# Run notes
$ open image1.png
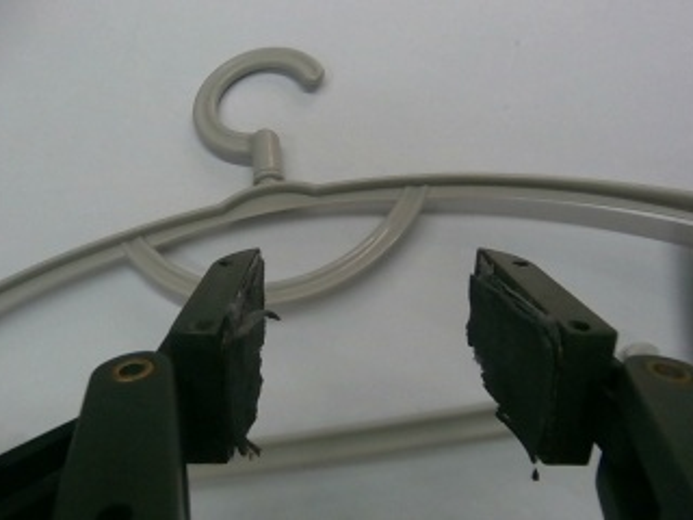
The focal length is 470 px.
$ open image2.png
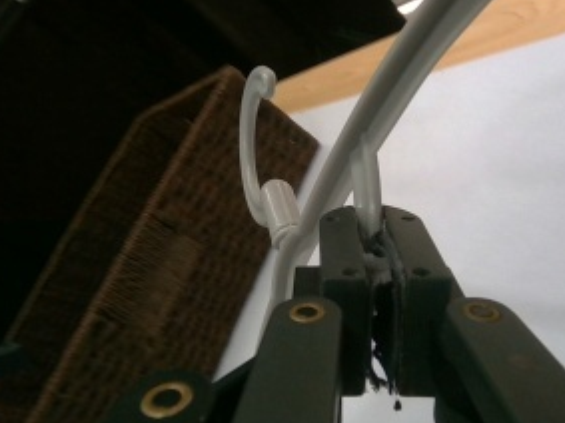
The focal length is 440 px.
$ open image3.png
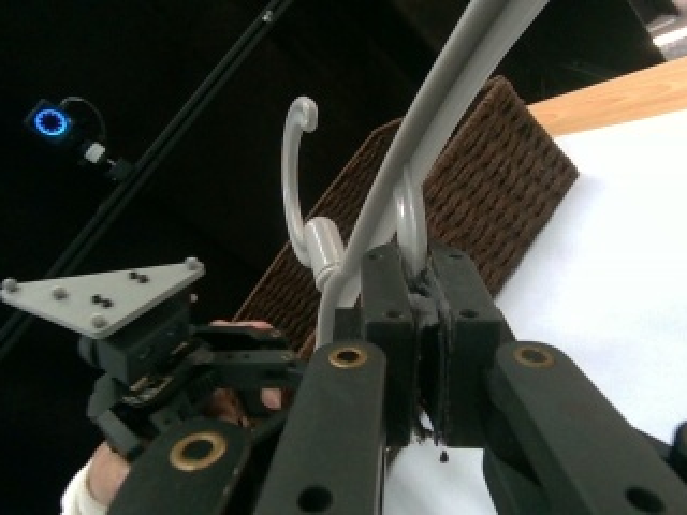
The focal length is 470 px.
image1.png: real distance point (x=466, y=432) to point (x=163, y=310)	0.121 metres
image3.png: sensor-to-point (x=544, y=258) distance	0.378 metres
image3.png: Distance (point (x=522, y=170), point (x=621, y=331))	0.164 metres
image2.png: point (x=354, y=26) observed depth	1.498 metres
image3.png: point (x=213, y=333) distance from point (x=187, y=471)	0.237 metres
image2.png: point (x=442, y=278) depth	0.074 metres
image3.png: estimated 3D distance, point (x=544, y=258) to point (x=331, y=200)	0.305 metres
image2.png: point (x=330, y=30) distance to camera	1.551 metres
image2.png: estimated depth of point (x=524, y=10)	0.326 metres
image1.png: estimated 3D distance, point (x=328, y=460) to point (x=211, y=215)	0.104 metres
